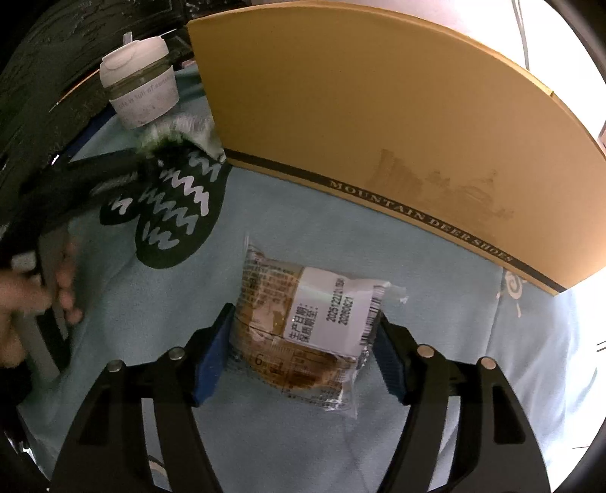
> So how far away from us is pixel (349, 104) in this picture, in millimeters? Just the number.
99
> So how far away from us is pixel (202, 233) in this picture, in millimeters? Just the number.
135
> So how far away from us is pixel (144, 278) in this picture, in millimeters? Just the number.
121
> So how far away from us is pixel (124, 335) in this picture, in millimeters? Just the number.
103
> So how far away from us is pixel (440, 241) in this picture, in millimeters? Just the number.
126
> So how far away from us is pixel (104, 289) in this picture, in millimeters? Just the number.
117
